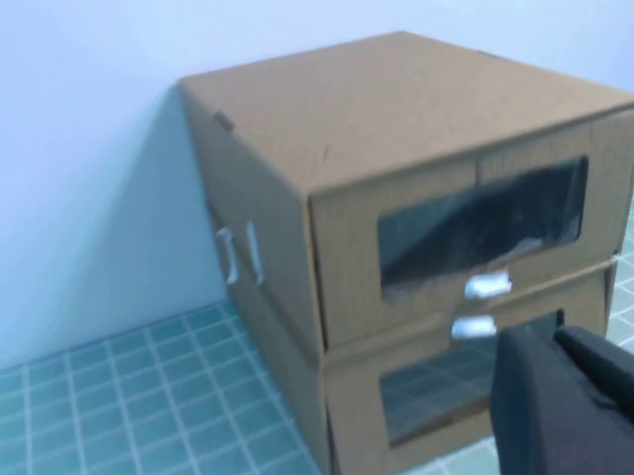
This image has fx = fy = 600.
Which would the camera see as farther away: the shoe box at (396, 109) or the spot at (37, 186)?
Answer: the spot at (37, 186)
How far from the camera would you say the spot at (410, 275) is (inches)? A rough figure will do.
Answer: approx. 17 in
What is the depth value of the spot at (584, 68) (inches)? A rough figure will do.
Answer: approx. 33 in
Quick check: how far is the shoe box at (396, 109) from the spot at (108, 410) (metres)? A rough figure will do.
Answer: approx. 0.41 m
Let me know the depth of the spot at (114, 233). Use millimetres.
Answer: approx. 678 mm
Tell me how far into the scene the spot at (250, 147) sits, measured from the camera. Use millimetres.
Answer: approx. 447 mm
